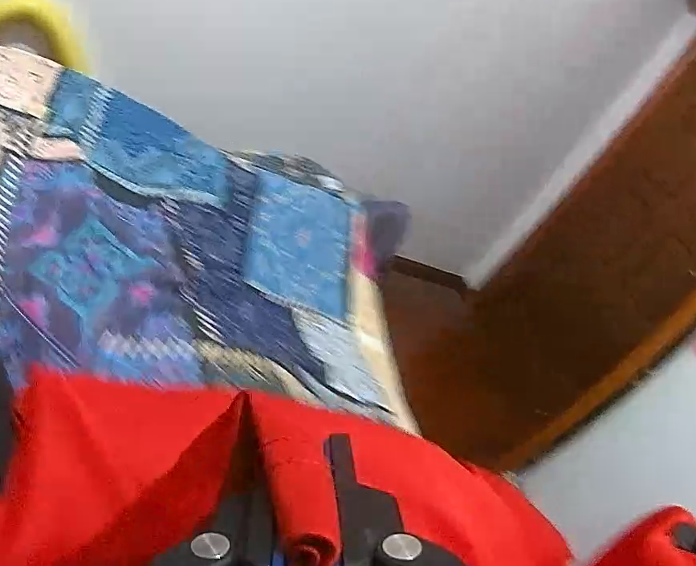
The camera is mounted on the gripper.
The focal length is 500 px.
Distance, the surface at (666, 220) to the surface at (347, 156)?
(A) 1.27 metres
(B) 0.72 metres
A
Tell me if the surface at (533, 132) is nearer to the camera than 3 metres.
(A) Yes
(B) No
A
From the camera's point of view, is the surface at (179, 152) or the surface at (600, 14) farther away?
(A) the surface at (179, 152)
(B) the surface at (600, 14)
B
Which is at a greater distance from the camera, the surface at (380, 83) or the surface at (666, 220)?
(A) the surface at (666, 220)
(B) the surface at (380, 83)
A
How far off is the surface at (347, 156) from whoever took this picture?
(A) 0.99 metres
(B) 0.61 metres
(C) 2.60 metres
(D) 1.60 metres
D
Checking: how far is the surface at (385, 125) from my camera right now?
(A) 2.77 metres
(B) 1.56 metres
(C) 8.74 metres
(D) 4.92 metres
B
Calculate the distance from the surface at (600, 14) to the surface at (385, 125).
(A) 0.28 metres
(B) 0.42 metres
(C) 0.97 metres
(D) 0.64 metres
C
